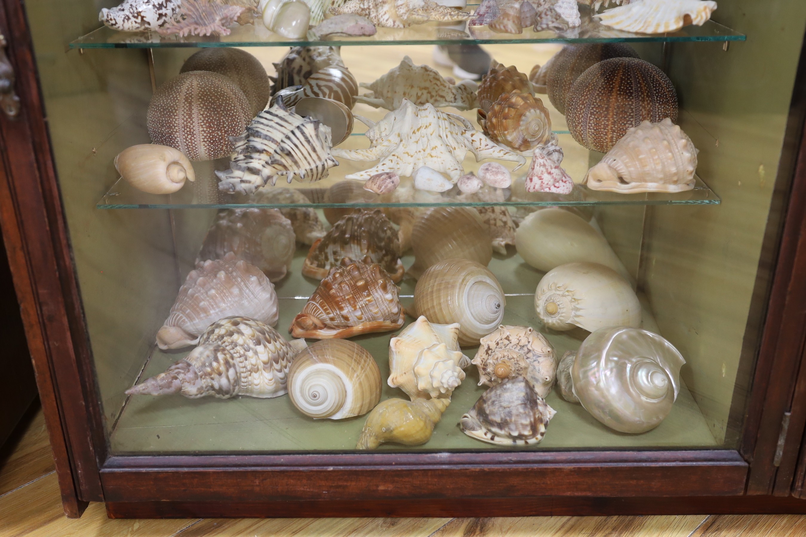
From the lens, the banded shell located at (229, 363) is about 1.38 meters away.
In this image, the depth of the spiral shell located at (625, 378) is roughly 1.33 meters.
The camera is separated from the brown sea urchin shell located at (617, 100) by 1.37 meters.
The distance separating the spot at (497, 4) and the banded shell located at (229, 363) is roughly 0.56 meters.
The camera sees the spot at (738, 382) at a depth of 1.28 meters.
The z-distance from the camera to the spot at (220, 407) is 1.39 meters.
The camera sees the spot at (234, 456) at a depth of 1.29 meters.
